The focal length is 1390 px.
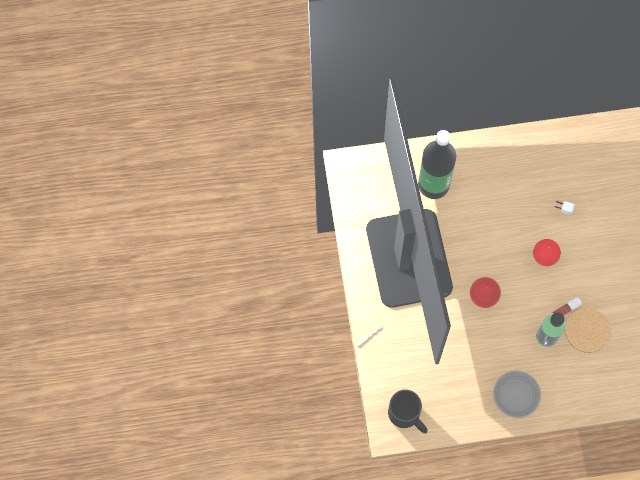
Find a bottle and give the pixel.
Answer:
[437,167]

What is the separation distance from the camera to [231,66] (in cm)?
444.5

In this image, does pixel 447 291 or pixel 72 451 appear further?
pixel 72 451

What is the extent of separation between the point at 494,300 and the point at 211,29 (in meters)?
1.716

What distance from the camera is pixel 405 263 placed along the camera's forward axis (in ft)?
10.489

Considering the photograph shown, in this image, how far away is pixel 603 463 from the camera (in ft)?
13.271

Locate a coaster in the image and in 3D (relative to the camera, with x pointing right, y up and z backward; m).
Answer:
[588,330], at (0.618, -0.208, -3.201)

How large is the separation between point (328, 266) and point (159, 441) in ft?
2.392

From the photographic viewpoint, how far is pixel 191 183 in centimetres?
432.4

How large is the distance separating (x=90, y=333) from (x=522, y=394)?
60.64 inches

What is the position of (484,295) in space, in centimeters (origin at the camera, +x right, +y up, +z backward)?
(37.5, -12.6, -316.8)

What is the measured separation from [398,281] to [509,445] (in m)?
1.038

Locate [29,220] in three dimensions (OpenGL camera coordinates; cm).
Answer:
(-89.6, 6.0, -429.2)

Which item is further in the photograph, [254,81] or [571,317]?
[254,81]

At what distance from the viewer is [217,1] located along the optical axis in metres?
4.517

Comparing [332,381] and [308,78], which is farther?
[308,78]

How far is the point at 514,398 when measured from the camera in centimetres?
315.4

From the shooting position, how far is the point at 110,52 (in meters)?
4.465

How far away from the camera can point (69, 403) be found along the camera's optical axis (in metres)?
4.115
